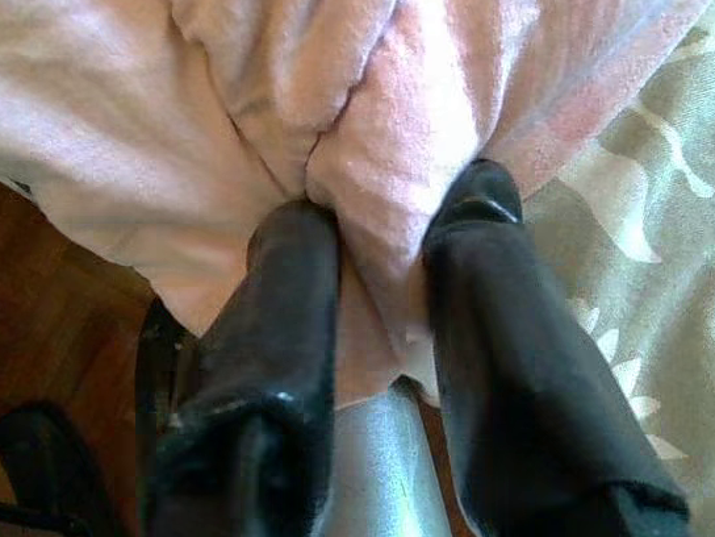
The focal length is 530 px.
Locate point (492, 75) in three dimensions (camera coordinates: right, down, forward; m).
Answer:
(0.019, -0.027, 0.073)

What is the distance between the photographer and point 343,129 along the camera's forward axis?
7.3 centimetres

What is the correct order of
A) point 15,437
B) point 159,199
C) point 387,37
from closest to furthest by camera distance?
1. point 387,37
2. point 159,199
3. point 15,437

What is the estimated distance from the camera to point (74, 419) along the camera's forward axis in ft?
1.827

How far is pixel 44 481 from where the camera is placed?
541 millimetres

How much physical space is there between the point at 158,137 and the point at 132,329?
52.9 centimetres

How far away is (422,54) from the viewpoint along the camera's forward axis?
70 millimetres

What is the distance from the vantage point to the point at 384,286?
0.077 metres

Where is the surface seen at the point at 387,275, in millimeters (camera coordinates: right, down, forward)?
(4, 1, 76)

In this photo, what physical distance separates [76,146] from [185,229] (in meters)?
0.023

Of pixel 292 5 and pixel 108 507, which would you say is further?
pixel 108 507

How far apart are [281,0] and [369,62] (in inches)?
0.58

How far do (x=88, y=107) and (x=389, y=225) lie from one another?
0.058 m

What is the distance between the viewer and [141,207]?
9.7 centimetres

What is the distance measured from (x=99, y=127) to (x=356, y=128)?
5.0cm

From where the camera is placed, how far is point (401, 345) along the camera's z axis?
0.087 m

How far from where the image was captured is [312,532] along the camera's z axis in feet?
0.246

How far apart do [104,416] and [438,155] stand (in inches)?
23.27

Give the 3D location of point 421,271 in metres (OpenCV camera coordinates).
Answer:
(0.009, 0.001, 0.075)

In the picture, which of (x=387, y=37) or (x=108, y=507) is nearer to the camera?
(x=387, y=37)

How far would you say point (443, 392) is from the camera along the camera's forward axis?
0.227ft

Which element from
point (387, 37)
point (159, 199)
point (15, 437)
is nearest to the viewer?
point (387, 37)

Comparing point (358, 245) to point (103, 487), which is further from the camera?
point (103, 487)
